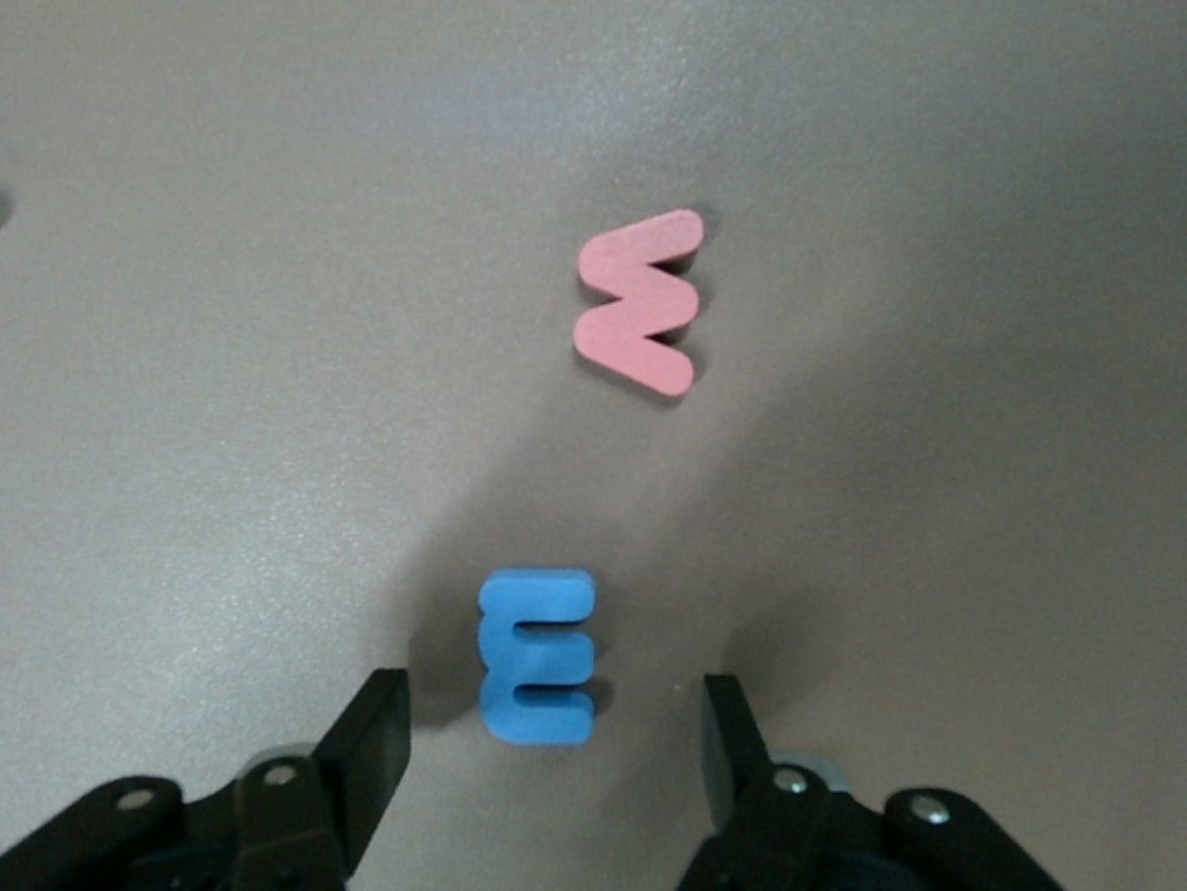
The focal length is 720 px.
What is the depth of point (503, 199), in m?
0.147
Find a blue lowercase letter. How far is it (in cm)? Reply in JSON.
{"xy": [538, 658], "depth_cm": 15.1}
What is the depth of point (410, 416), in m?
0.152
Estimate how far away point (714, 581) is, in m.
0.155
